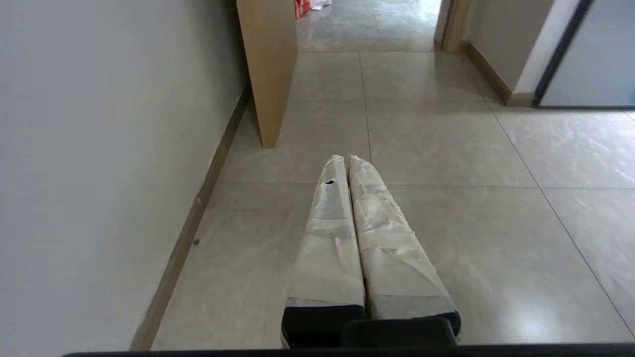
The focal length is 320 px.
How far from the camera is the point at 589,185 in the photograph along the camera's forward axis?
1.186m

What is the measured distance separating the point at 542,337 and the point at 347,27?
2.312m

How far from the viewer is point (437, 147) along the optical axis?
1.366m

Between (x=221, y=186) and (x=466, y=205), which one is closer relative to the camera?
(x=466, y=205)

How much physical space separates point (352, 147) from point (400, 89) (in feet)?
1.904

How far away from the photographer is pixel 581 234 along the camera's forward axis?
103.2cm

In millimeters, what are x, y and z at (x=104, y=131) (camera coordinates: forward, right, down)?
(651, -430, -111)

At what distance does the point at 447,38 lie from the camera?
6.661ft

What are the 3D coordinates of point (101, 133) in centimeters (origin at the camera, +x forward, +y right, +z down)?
(63.9, -42.9, -10.4)

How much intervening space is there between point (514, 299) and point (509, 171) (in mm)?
560

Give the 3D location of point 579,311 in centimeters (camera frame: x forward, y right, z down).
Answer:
(85.6, 70.1, 33.6)

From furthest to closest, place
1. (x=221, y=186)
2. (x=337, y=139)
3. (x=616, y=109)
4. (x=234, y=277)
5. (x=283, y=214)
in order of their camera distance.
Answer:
(x=616, y=109) > (x=337, y=139) > (x=221, y=186) > (x=283, y=214) > (x=234, y=277)

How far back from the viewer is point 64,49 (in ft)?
1.784

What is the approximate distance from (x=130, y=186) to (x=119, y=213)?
6.9 cm

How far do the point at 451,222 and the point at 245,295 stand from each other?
2.287 feet

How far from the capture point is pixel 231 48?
4.672ft

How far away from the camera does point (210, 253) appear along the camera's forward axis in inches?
39.91

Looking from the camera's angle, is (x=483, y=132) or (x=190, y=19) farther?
(x=483, y=132)

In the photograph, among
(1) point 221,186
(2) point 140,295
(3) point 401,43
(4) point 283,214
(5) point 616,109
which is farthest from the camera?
(3) point 401,43

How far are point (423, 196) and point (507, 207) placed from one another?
28.8cm

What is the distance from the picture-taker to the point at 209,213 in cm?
112.9

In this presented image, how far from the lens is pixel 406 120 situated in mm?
1512

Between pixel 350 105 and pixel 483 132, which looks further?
pixel 350 105
